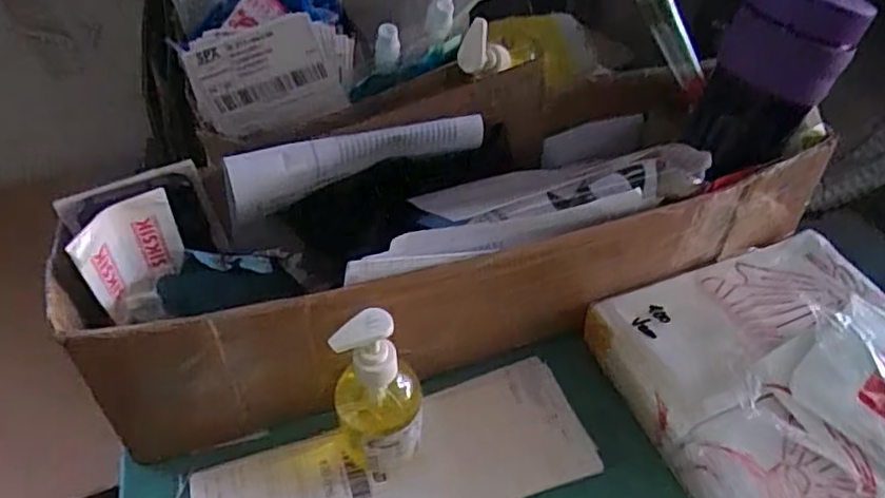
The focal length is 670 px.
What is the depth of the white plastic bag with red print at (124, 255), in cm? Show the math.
Edge pixels: (112, 204), (154, 320)
Actual span ≈ 9.2 cm
Apparent span = √((154 - 112)² + (320 - 204)²) = 123 px
Depth = focal length · actual span / apparent span = 670 · 9.2 / 123 = 50.1 cm
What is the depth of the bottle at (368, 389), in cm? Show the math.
Edge pixels: (361, 311), (390, 469)
Actual span ≈ 11.7 cm
Apparent span = √((390 - 361)² + (469 - 311)²) = 161 px
Depth = focal length · actual span / apparent span = 670 · 11.7 / 161 = 48.7 cm
